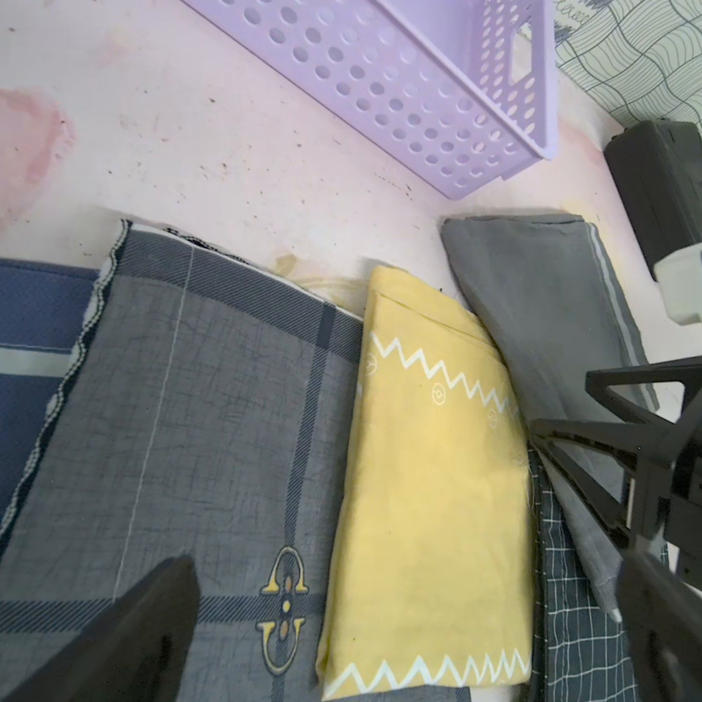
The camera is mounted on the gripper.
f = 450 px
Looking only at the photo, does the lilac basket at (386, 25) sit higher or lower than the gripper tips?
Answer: The lilac basket at (386, 25) is higher in the photo.
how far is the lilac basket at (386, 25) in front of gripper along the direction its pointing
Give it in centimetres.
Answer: Around 20.9 cm to go.
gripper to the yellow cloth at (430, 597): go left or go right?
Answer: For the yellow cloth at (430, 597), it's right.
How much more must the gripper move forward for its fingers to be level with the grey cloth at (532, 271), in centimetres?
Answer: 27.8 cm forward.
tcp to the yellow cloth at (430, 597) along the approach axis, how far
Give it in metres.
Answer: 0.078 m along the approach axis.
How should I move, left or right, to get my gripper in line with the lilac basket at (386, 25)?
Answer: Left!
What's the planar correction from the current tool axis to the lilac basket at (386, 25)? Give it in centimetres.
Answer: Go 1.2 cm left and 11.5 cm up.
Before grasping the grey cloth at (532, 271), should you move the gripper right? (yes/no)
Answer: Yes.
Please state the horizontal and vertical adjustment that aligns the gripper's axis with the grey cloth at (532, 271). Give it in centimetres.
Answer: Move the gripper 9.9 cm right and 3.5 cm down.
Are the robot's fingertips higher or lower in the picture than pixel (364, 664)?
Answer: The robot's fingertips are higher in the picture.
